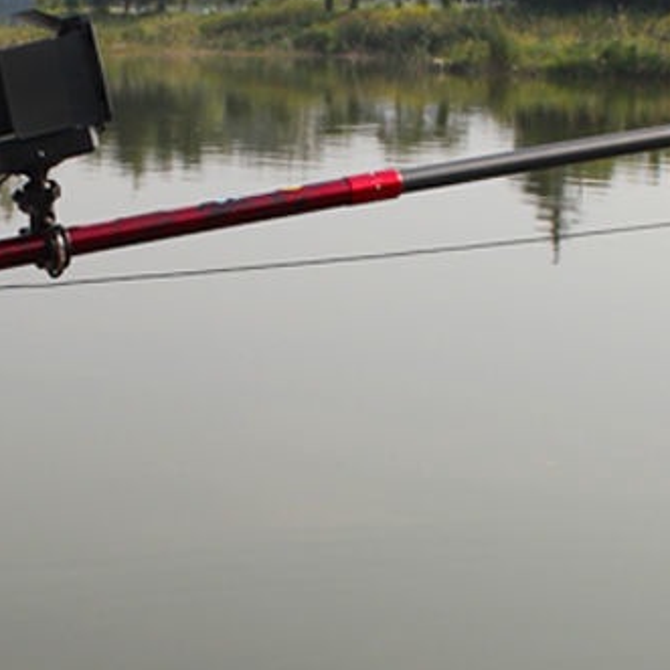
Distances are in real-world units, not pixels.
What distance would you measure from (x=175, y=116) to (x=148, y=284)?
523 inches

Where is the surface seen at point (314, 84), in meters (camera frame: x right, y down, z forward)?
(-0.34, -4.21, 31.75)

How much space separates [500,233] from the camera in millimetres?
12720

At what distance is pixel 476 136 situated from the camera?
20.3 metres

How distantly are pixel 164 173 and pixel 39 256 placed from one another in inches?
555

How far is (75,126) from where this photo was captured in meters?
1.87

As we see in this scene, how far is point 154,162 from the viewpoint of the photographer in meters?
16.7

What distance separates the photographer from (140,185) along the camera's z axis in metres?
14.9

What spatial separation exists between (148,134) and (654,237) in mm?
8544

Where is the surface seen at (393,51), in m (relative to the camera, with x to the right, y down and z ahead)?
(1.32, -6.37, 42.61)

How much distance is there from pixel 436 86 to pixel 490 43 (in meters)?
6.54

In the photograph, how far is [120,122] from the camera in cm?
2118

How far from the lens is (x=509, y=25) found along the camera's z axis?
132ft

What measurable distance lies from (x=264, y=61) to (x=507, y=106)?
1879 cm

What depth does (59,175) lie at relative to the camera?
551 inches

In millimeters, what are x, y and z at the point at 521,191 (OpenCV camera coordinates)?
(1488, -1158, 15348)

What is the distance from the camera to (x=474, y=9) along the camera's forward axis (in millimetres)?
43049
